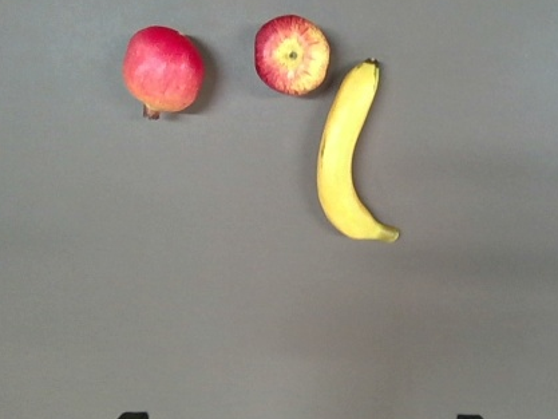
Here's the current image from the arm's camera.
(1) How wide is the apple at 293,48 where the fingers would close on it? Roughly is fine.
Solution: 0.07 m.
